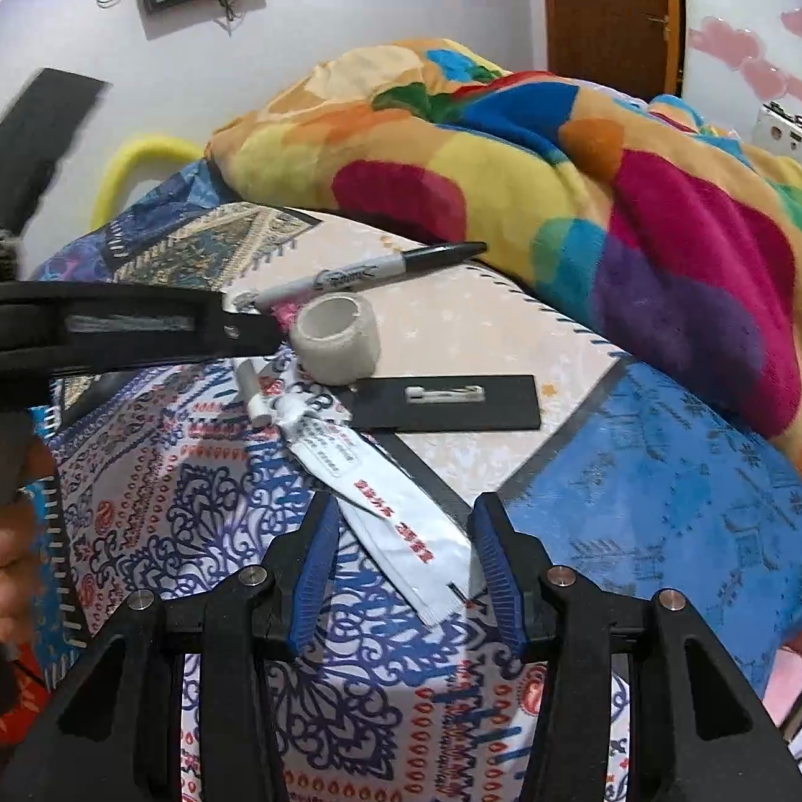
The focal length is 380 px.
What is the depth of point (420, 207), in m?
0.255
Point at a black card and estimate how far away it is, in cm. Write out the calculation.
Pixel: (510, 405)
Endpoints: (350, 405), (538, 402)
Span in pixels = √((538 - 350)² + (405 - 402)²) = 188 px
Physical span ≈ 7.6 cm
Depth = focal length × physical span / span in pixels = 380 × 7.6 / 188 = 15.4 cm
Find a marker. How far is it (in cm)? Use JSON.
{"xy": [372, 271], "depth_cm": 19.4}
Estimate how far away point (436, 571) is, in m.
0.116
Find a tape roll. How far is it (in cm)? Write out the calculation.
Pixel: (334, 338)
Endpoints: (296, 352), (377, 326)
Span in pixels = √((377 - 296)² + (352 - 326)²) = 85 px
Physical span ≈ 3.5 cm
Depth = focal length × physical span / span in pixels = 380 × 3.5 / 85 = 15.6 cm
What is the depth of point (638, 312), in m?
0.184
